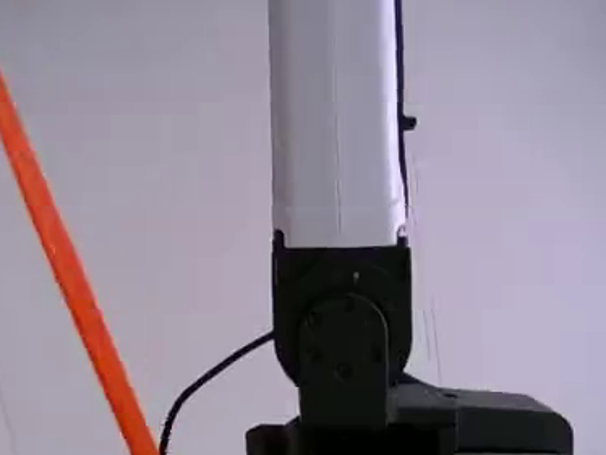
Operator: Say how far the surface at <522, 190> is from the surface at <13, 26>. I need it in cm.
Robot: 66.9
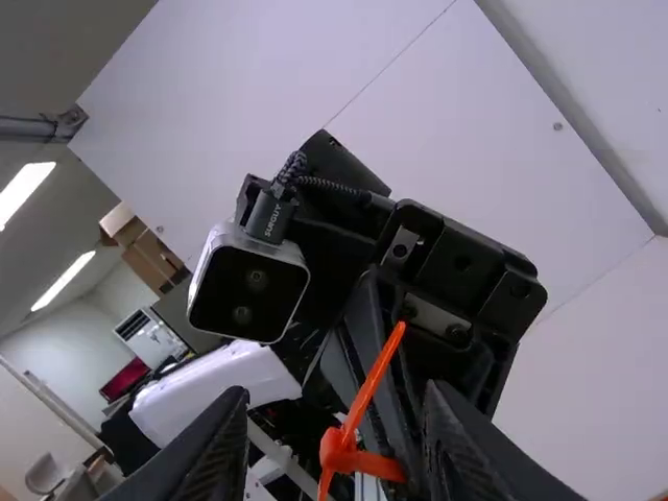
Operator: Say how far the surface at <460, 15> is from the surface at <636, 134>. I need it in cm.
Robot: 36.6
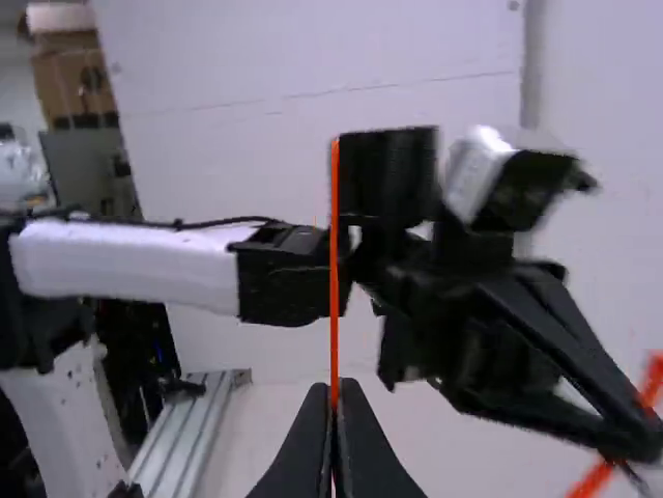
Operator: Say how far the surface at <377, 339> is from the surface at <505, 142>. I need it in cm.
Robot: 78.5
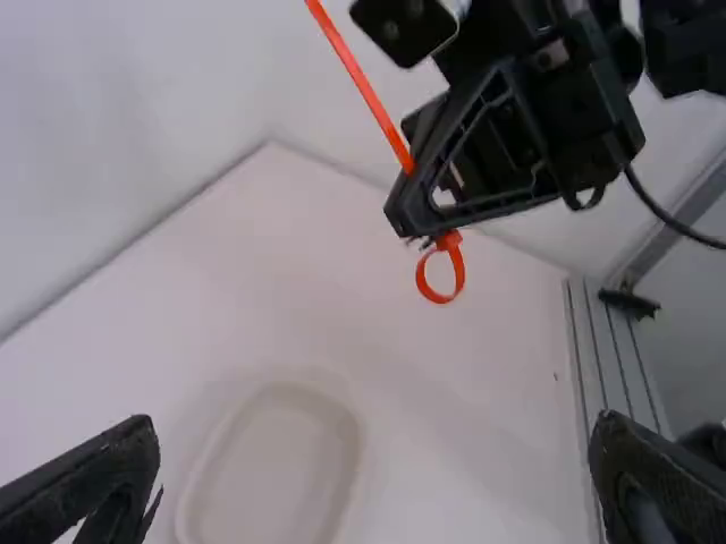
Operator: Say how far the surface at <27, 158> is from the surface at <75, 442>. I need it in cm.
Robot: 27.6
